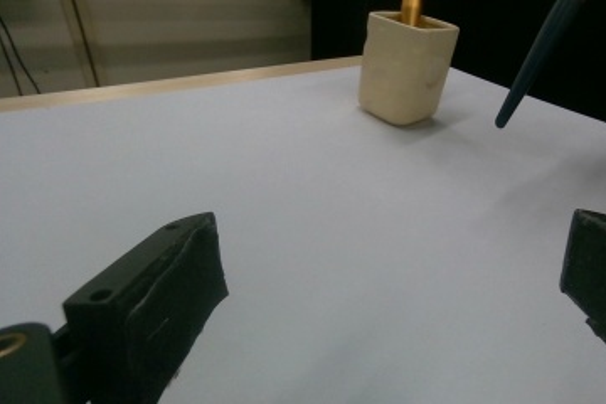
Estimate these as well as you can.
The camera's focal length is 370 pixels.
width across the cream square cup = 94 millimeters.
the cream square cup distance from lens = 374 millimeters.
